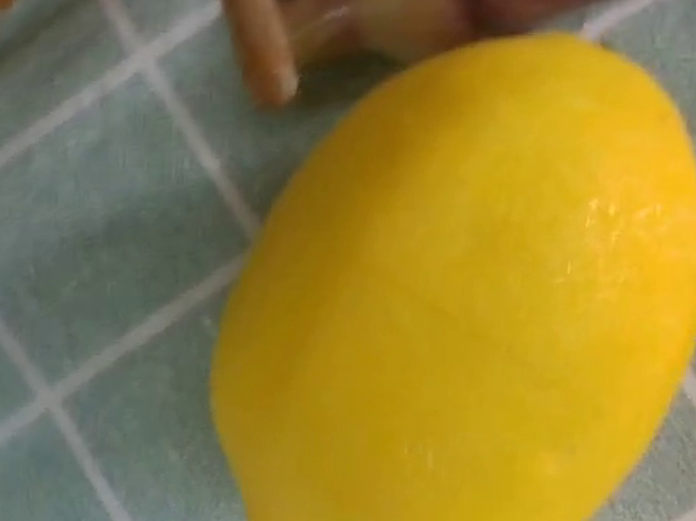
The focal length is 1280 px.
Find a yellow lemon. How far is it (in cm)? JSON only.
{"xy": [464, 315], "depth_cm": 16.1}
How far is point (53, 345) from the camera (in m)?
0.23
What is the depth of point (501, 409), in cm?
16.4
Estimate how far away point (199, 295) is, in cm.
22.2
